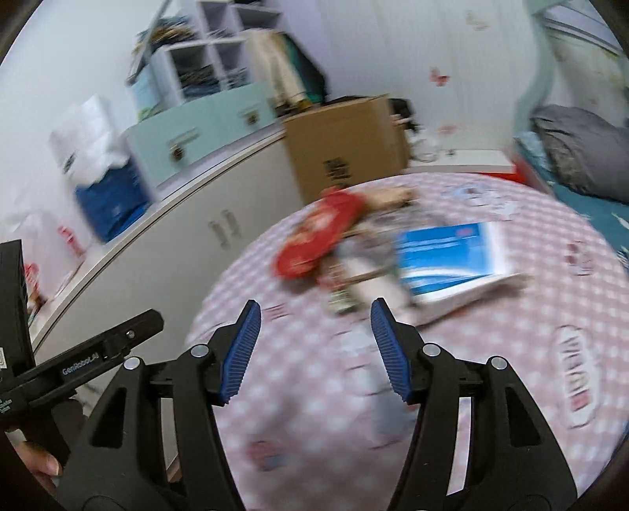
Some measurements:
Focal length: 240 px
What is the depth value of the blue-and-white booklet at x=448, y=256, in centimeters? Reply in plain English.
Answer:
From the lens, the blue-and-white booklet at x=448, y=256 is about 19.1 cm away.
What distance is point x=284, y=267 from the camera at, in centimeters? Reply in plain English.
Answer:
The depth at point x=284, y=267 is 25.1 cm.
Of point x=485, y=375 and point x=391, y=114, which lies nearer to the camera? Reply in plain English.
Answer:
Checking point x=485, y=375 against point x=391, y=114, the one with less depth is point x=485, y=375.
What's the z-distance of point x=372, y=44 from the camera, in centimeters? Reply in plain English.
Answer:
The camera sees point x=372, y=44 at a depth of 111.1 cm.
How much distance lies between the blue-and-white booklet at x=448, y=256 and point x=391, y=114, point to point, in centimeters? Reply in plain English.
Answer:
The real-world distance between the blue-and-white booklet at x=448, y=256 and point x=391, y=114 is approximately 109.3 cm.
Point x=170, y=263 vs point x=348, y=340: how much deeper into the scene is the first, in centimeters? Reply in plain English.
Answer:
The camera's distance to point x=170, y=263 is greater than its distance to point x=348, y=340 by 45.2 cm.
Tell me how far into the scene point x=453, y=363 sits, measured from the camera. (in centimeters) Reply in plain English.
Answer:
The depth of point x=453, y=363 is 6.5 cm.
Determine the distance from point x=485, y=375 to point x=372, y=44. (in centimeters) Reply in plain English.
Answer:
Straight-line distance, point x=485, y=375 to point x=372, y=44: 168.3 cm.
